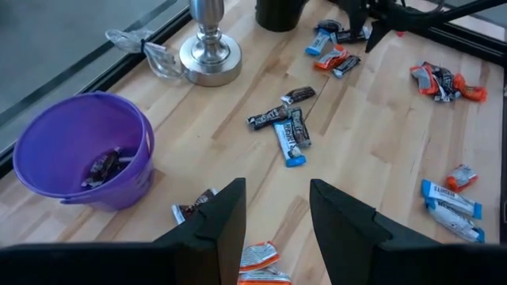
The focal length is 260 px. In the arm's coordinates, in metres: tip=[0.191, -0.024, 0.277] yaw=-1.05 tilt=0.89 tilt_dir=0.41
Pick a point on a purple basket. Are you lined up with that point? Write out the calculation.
Purple basket: pixel (93, 123)
Going straight down, the gripper lands at: (236, 263)
Offset right in the picture ≈ -0.222 m
Offset up in the picture ≈ 0.180 m
Picture right, in the arm's axes = (cos(yaw), sin(yaw)) = (cos(-1.05), sin(-1.05)) = (0.498, -0.867)
Picture up, in the arm's axes = (-sin(yaw), cos(yaw)) = (0.867, 0.498)
Move = offset right × picture right + offset up × picture up = -0.222 × (0.498, -0.867) + 0.180 × (0.867, 0.498) = (0.046, 0.282) m
Goal = tip + move = (0.191, -0.024) + (0.046, 0.282) = (0.237, 0.258) m
Length of the move = √(0.046² + 0.282²) = 0.286 m
Lined up (within 0.02 m)? 0.286 ≥ 0.02, so no
